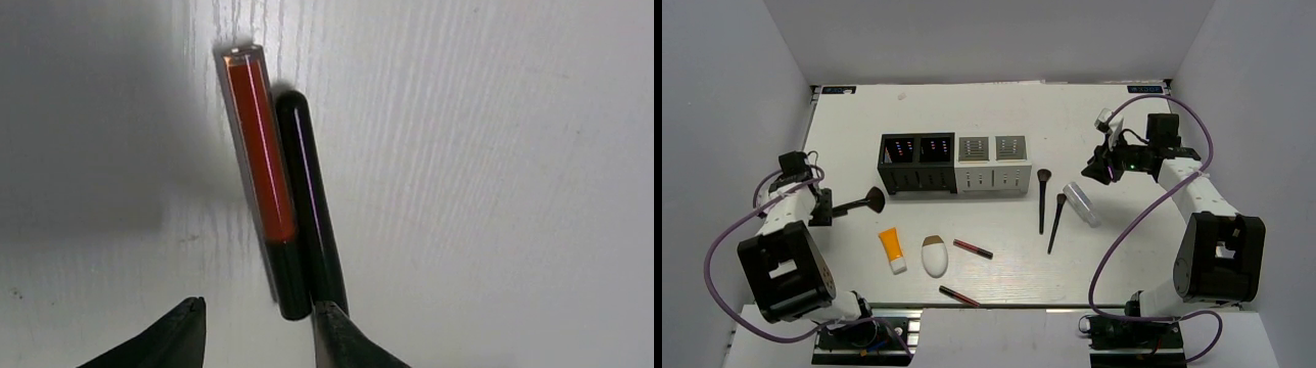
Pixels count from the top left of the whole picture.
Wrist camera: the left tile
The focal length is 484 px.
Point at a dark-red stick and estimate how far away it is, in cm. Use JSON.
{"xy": [261, 166], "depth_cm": 16.1}
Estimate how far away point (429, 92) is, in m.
0.17
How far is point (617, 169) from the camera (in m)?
0.22
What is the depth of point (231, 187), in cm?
17.2
